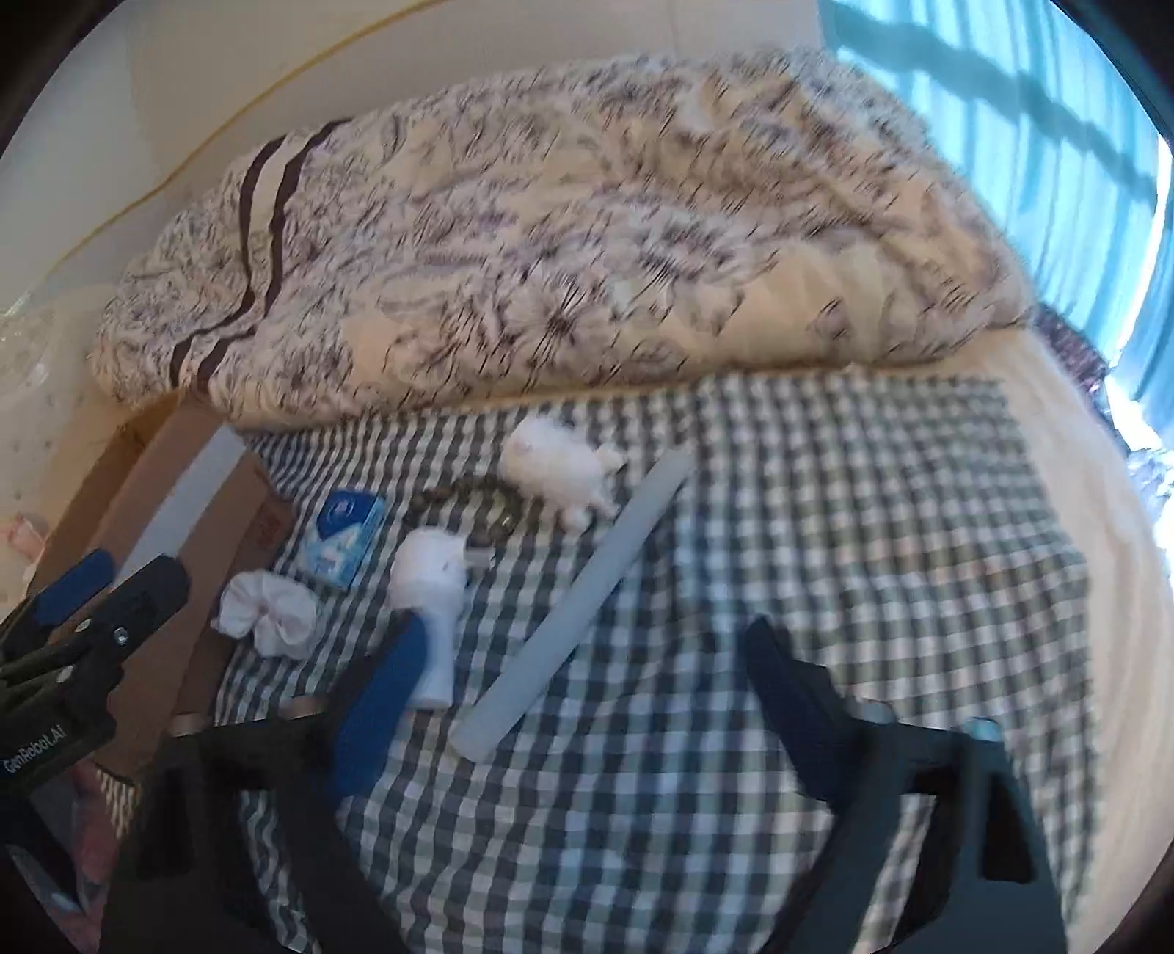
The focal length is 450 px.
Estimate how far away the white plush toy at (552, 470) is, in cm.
27.2
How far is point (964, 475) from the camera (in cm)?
21.2
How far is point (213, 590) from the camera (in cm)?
23.9
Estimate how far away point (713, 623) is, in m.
0.21
